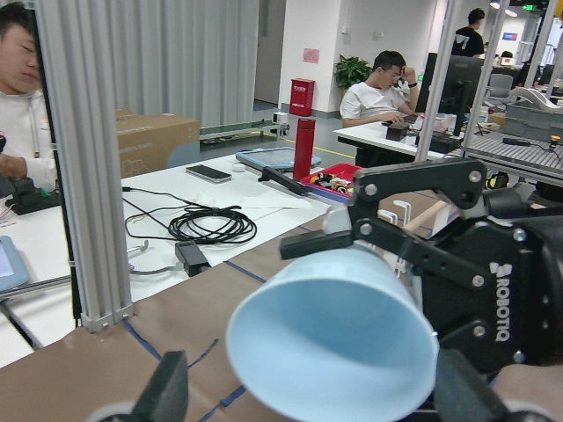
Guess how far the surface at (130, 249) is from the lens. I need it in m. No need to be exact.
0.93 m
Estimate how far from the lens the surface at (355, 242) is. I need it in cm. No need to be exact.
21 cm
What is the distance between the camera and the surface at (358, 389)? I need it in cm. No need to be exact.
18 cm
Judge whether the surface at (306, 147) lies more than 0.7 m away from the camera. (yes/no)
yes
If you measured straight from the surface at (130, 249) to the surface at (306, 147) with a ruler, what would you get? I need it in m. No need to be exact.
0.71 m
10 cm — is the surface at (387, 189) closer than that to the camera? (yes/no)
no
